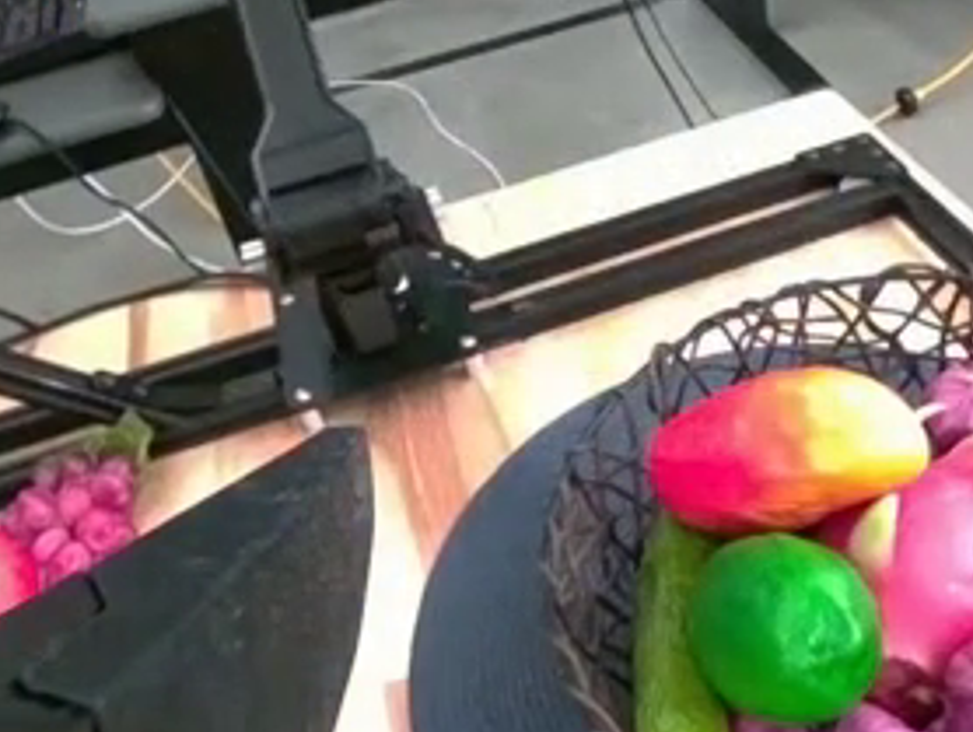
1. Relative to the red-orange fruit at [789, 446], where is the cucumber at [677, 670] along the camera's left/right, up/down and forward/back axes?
4 cm to the left, 8 cm down, 1 cm back
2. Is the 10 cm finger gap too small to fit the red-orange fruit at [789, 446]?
no
